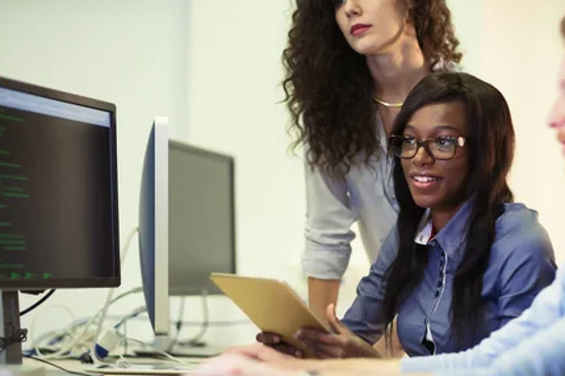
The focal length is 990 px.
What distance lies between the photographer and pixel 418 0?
2798 mm

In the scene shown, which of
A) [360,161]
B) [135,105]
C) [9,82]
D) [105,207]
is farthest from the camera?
[135,105]

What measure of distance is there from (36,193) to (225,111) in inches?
75.3

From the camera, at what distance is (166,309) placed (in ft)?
7.10

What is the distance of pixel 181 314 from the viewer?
134 inches

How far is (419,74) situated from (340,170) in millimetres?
347

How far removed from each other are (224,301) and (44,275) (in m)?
1.88

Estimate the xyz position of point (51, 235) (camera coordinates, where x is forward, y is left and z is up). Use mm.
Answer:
(1834, 424, -88)

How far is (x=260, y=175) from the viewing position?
12.0 ft

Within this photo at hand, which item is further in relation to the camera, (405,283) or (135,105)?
(135,105)

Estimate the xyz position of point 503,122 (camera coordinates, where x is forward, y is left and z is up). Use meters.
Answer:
(2.13, -0.48, 0.14)

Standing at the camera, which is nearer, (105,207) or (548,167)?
(105,207)

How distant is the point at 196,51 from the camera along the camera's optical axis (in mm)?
3671

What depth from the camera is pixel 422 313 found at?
2.07m

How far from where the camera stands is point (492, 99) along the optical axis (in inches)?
83.9

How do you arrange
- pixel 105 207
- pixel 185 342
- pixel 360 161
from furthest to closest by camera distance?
pixel 185 342
pixel 360 161
pixel 105 207

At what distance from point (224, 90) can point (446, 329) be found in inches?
73.1

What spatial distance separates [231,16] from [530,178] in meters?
1.24

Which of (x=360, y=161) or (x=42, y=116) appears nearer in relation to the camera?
(x=42, y=116)

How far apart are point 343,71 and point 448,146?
0.81 m

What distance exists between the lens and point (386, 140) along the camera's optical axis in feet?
8.89

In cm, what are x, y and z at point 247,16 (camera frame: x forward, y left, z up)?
(364, 13, 63)

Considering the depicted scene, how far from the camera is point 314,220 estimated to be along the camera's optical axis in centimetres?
281
